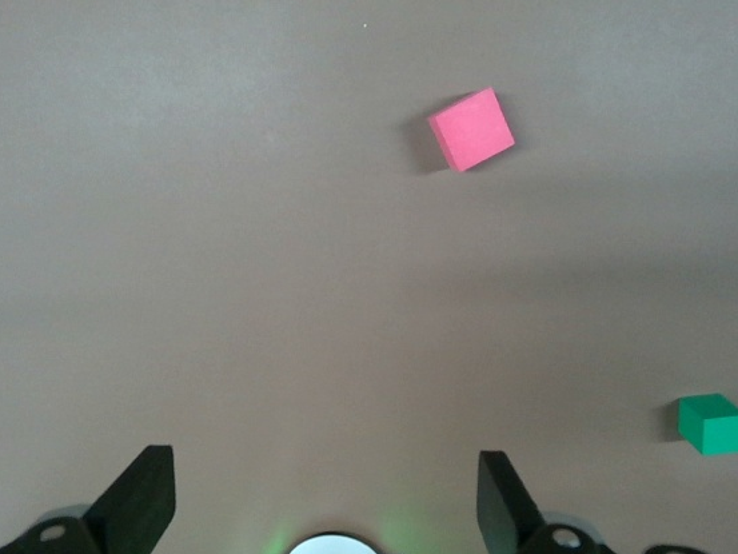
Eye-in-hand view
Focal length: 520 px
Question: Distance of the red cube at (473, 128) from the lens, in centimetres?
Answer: 49.8 centimetres

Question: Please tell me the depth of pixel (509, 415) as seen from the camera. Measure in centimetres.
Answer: 64.8 centimetres

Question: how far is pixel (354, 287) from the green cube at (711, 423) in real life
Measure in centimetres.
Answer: 44.3 centimetres

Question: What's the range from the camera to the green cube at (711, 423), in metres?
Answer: 0.598 metres

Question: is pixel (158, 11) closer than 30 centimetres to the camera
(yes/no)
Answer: No

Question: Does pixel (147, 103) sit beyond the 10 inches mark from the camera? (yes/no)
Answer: Yes

